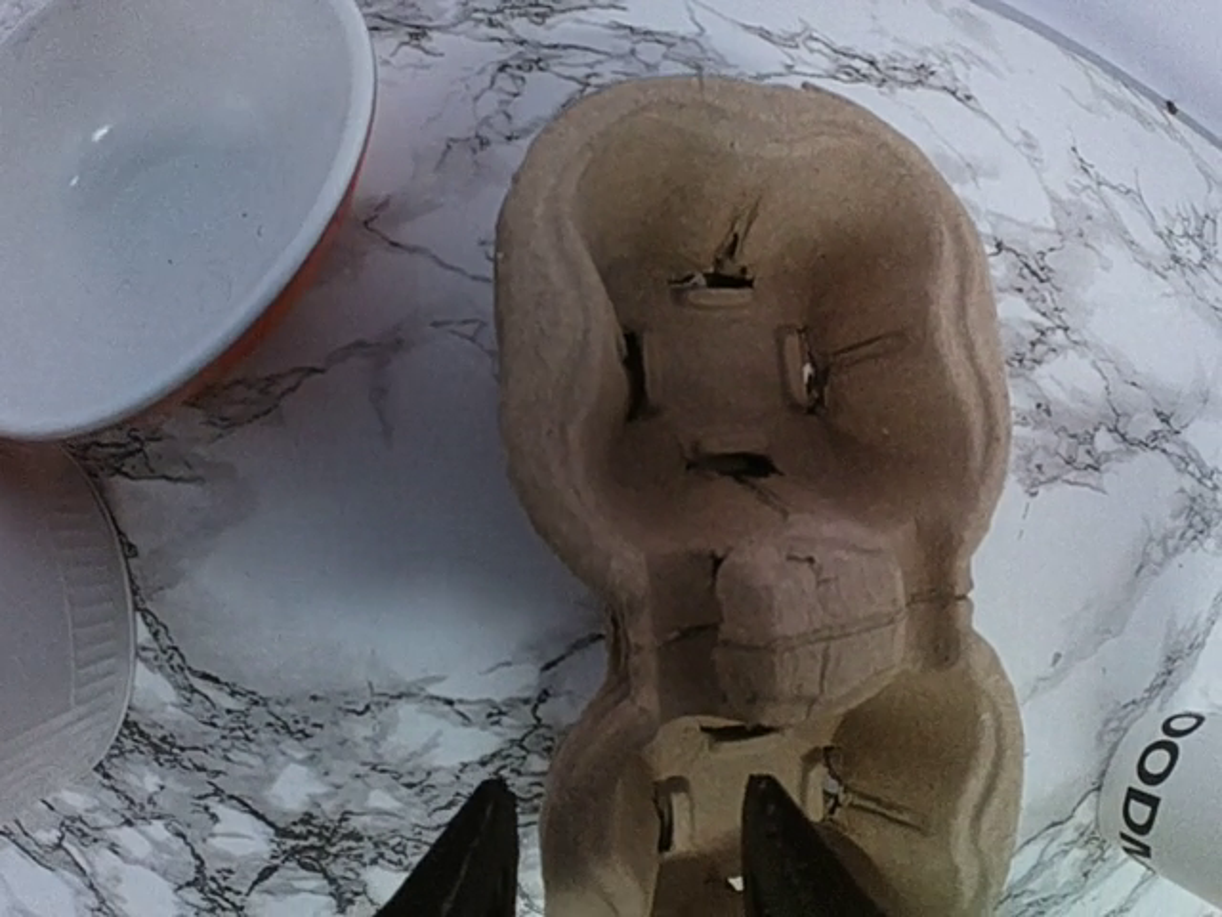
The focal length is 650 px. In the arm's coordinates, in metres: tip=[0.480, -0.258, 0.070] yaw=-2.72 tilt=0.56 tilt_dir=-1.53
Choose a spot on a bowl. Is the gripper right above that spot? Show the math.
Bowl: pixel (184, 138)
Going straight down, the gripper lands at: (624, 799)
Error right in the picture ≈ -0.104 m
Error up in the picture ≈ 0.143 m
Picture right, in the arm's axes = (cos(yaw), sin(yaw)) = (cos(-2.72), sin(-2.72)) = (-0.912, -0.409)
Picture up, in the arm's axes = (-sin(yaw), cos(yaw)) = (0.409, -0.912)
Move = error right × picture right + error up × picture up = -0.104 × (-0.912, -0.409) + 0.143 × (0.409, -0.912) = (0.153, -0.088) m
Target = tip + move = (0.480, -0.258) + (0.153, -0.088) = (0.633, -0.346) m
Distance to move = √(0.153² + (-0.088)²) = 0.177 m
Lined up (within 0.02 m)? 0.177 ≥ 0.02, so no
